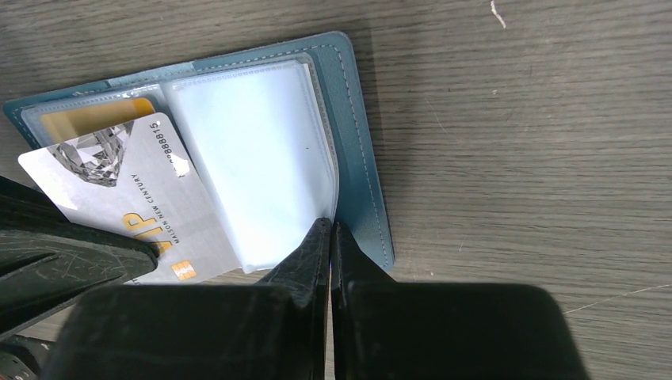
Estimate the real-world distance between the spot at 140,18 and the spot at 5,192. Use cm. Tell me briefly.
=> Approximately 8.6 centimetres.
What distance separates the spot at 67,119 from the camera? Use cm. Tell me briefly.
=> Maybe 14.1 centimetres.
distance from camera to the spot at 444,248? Use cm. Tell me briefly.
=> 14.8 centimetres, roughly.
The spot at 471,165 from the spot at 172,122, distance? Use cm. Tell me briefly.
=> It comes to 11.6 centimetres.
